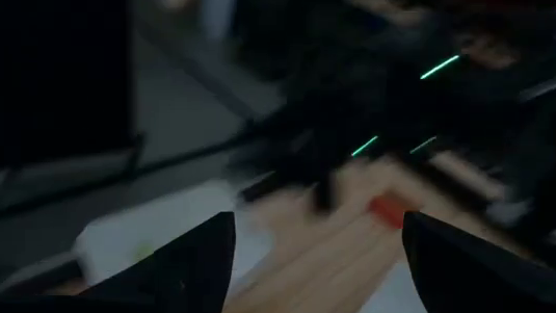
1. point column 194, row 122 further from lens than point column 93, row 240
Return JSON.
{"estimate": true}
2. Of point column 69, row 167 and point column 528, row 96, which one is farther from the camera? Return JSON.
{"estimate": "point column 69, row 167"}
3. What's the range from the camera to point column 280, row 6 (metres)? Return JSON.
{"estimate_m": 3.188}
